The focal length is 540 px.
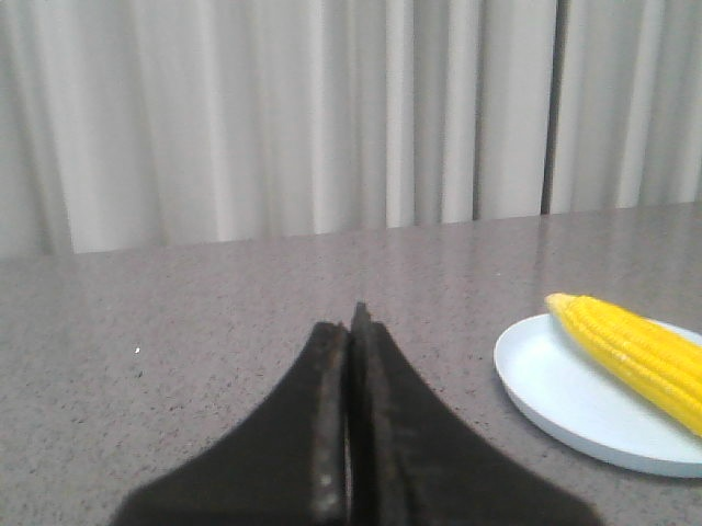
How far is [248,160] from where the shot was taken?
2.386 ft

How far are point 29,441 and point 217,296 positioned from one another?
0.24 m

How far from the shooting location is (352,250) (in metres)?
0.70

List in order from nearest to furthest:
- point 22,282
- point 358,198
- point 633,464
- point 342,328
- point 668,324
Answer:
point 342,328 → point 633,464 → point 668,324 → point 22,282 → point 358,198

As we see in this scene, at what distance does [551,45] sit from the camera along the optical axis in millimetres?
766

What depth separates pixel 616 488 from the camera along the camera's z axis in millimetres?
309

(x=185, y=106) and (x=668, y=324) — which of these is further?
(x=185, y=106)

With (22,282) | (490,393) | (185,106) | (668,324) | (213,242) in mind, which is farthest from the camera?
(213,242)

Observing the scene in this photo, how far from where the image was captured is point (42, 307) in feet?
1.82

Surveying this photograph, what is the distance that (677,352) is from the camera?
36.3cm

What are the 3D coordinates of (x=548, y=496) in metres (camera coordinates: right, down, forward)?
(0.022, 0.029, 0.061)

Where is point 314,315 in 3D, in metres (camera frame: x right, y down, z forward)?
(-0.037, 0.075, 0.525)

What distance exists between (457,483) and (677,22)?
0.94 meters

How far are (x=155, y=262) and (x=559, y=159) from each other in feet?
1.97

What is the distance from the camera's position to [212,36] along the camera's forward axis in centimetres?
66.3

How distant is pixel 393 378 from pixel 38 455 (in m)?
0.35

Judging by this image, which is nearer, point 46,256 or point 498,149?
point 46,256

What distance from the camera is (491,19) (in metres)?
0.75

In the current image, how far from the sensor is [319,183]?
75.8 cm

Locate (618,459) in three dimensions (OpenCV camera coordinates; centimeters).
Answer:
(15.4, 12.8, 31.5)

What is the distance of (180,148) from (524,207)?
515mm

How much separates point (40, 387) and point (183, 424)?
134 millimetres

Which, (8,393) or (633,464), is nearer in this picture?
(633,464)
